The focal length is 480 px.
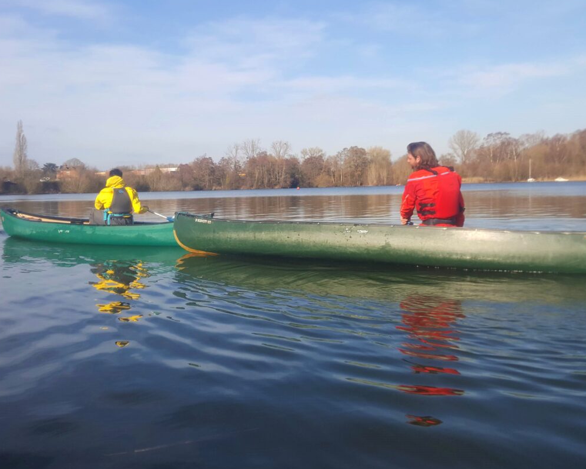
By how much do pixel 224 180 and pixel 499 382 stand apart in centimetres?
7200

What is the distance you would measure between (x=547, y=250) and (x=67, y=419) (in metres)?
5.25

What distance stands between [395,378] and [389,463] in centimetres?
84

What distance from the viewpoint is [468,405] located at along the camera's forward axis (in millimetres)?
2504

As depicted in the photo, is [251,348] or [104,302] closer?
[251,348]

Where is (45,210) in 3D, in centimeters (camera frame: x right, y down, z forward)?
(-1141, -108, 2228)

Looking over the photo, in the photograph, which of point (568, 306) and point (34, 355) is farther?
point (568, 306)

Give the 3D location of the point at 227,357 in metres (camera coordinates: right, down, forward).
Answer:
(-0.45, 0.84, 3.29)

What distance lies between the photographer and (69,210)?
72.8 feet

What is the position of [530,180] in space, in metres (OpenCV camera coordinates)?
(27.12, -6.11, 55.32)

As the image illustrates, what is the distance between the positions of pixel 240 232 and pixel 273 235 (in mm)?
599

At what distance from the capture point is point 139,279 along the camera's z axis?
638 cm

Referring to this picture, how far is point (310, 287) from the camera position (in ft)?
18.2

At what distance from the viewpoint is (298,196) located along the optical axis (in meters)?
38.2

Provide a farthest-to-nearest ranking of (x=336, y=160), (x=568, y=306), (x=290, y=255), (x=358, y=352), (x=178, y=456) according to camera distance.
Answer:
(x=336, y=160) → (x=290, y=255) → (x=568, y=306) → (x=358, y=352) → (x=178, y=456)

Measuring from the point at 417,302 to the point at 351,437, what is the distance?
262 centimetres

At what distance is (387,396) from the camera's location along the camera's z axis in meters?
2.63

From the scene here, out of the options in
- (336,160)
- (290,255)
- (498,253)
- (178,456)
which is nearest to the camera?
(178,456)

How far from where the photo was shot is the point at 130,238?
30.5ft

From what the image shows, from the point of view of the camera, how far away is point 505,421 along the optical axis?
234 centimetres

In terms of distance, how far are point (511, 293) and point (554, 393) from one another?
246 centimetres

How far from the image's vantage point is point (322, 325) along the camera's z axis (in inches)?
155
